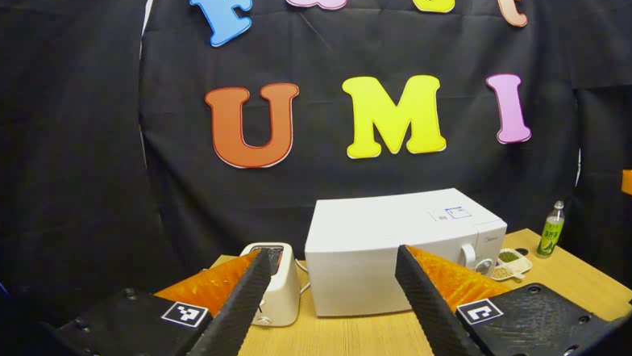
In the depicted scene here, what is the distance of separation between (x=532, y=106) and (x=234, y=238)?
1210 mm

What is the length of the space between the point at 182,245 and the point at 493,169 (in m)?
1.15

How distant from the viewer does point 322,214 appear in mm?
579

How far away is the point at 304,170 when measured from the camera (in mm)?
783

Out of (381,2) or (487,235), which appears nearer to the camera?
(487,235)

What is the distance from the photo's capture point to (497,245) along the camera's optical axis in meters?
0.41

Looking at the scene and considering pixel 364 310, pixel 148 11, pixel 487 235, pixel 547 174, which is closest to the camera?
pixel 487 235

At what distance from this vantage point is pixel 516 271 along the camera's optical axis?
19.40 inches

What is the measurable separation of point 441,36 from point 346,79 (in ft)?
1.30

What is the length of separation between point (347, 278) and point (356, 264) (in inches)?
1.75

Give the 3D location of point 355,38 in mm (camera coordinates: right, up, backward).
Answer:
(123, 504, -704)

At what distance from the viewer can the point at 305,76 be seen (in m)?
0.73

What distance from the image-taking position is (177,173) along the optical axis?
0.76 meters

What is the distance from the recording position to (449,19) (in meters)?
0.66

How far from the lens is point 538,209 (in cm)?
75.0

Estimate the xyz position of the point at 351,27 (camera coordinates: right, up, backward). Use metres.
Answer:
(0.110, 0.547, -0.694)

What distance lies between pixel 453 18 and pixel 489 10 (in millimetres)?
200

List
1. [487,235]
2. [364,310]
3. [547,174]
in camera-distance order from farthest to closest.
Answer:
[547,174], [364,310], [487,235]

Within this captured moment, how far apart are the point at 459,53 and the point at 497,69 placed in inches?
6.75

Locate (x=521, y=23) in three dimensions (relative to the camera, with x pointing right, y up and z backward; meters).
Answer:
(0.845, 0.684, -0.606)

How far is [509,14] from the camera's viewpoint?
1.985ft

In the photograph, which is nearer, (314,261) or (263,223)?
(314,261)

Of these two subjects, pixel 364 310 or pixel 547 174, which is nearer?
pixel 364 310
